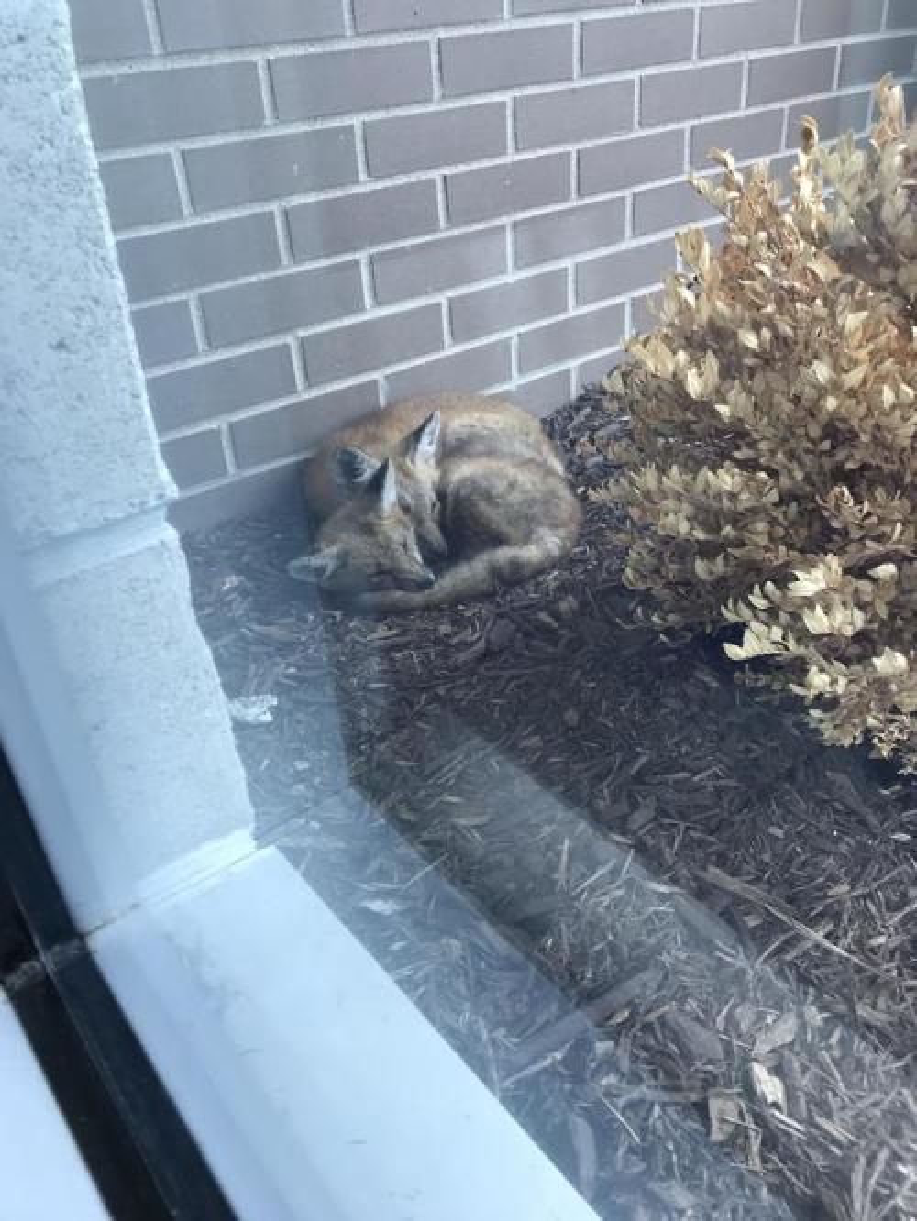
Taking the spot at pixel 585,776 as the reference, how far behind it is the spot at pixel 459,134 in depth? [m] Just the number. 0.76
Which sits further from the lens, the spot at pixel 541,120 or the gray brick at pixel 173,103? spot at pixel 541,120
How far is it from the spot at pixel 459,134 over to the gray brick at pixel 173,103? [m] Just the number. 1.04
